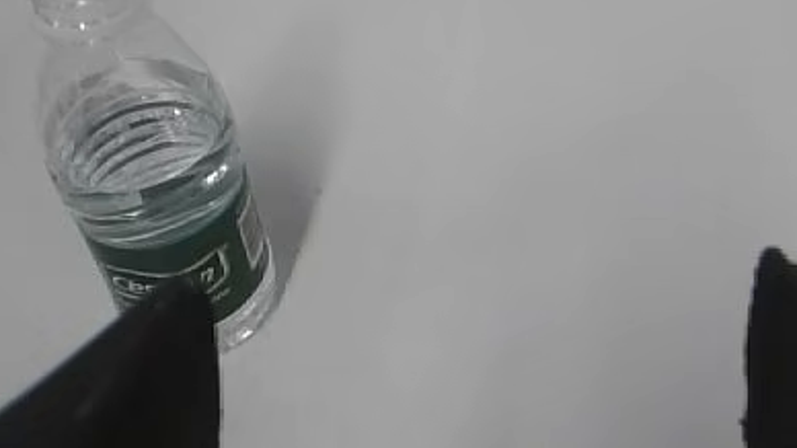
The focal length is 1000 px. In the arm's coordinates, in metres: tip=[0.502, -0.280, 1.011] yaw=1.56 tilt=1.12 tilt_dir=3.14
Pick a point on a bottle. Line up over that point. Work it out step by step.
Bottle: at (157, 157)
Going straight down, the gripper lands: below the picture
Gap right in the picture ≈ -0.100 m
Gap up in the picture ≈ 0.136 m
Picture right, in the arm's axes = (cos(yaw), sin(yaw)) = (cos(1.56), sin(1.56)) = (0.011, 1.000)
Picture up, in the arm's axes = (-sin(yaw), cos(yaw)) = (-1.000, 0.011)
Move = gap right · picture right + gap up · picture up = -0.100 · (0.011, 1.000) + 0.136 · (-1.000, 0.011) = (-0.137, -0.099) m
Target = tip + move = (0.502, -0.280) + (-0.137, -0.099) = (0.365, -0.379) m
Distance to move = √((-0.137)² + (-0.099)²) = 0.169 m
Lined up before moving (within 0.02 m)? 0.169 ≥ 0.02, so no
